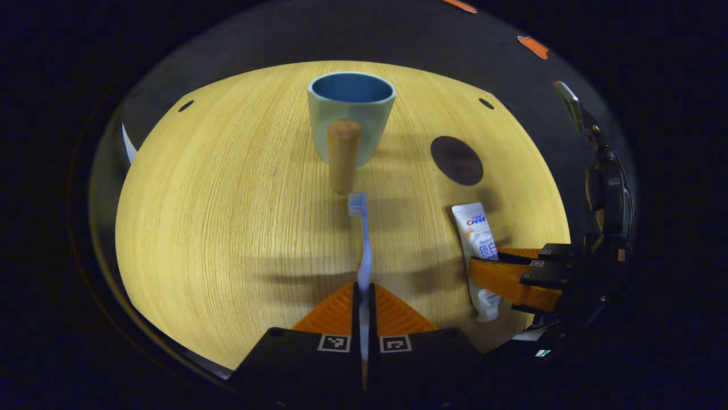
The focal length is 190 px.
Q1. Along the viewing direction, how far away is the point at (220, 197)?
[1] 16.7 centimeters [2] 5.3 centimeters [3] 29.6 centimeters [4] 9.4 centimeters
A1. 1

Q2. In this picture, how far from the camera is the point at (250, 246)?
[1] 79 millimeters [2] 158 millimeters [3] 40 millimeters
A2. 2

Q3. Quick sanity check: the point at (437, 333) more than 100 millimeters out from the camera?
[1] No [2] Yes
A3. 1

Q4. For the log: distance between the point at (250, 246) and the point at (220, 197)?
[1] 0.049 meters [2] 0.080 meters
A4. 2

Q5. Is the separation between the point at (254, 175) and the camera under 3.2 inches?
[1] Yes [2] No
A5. 2

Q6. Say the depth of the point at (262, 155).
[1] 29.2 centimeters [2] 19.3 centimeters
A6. 2

